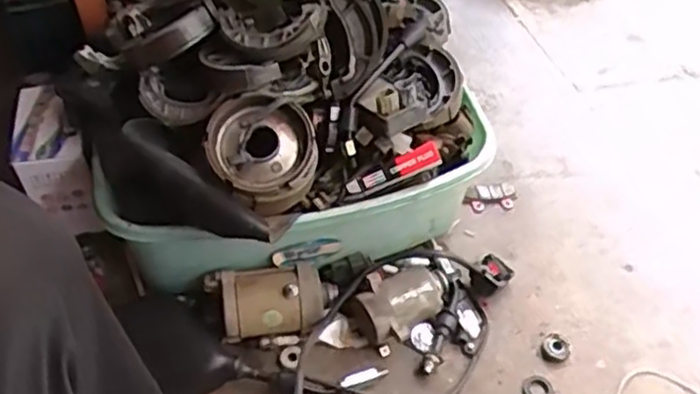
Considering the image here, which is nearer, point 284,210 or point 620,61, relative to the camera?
point 284,210

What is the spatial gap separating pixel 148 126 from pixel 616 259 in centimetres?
58.3

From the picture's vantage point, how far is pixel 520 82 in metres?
1.08

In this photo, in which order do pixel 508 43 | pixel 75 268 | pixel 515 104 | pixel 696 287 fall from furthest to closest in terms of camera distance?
pixel 508 43
pixel 515 104
pixel 696 287
pixel 75 268

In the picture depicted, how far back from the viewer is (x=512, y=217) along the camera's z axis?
0.91 meters

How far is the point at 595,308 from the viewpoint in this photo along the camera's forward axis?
82.2 cm

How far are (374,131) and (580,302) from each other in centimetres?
34.3

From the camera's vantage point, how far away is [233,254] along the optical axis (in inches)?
28.19

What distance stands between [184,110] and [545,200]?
49.8 centimetres

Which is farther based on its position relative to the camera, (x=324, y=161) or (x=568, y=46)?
(x=568, y=46)

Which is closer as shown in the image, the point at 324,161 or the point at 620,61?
the point at 324,161

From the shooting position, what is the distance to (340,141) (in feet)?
2.32

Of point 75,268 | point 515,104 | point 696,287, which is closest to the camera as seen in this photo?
point 75,268

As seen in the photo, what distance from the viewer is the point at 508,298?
831 millimetres

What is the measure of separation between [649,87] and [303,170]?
0.74m

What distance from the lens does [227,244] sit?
2.283ft

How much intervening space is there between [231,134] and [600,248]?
0.50 metres

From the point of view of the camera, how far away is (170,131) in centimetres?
69.7

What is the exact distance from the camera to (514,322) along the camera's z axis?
81.2cm

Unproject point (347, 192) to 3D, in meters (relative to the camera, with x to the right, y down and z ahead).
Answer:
(-0.003, -0.005, 0.712)

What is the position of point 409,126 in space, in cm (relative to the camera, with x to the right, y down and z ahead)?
(6.1, -7.2, 70.5)

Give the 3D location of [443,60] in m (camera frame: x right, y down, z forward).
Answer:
(0.106, -0.154, 0.777)

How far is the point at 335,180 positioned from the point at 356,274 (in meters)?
0.12
